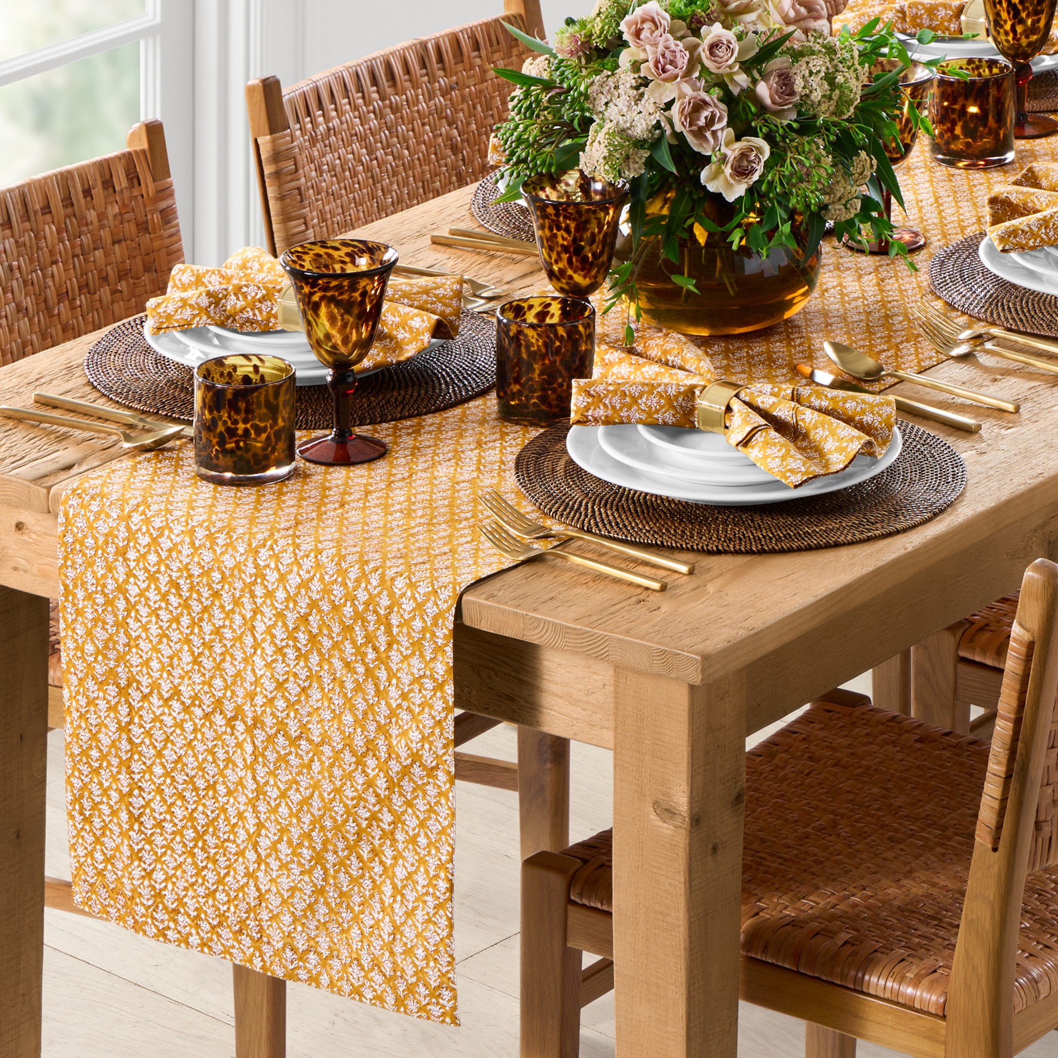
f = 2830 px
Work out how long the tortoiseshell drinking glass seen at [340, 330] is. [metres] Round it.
0.2m.

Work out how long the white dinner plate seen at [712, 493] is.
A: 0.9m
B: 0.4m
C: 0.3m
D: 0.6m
C: 0.3m

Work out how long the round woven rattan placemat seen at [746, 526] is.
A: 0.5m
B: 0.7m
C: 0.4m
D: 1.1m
C: 0.4m

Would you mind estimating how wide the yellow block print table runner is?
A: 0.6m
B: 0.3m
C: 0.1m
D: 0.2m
B: 0.3m

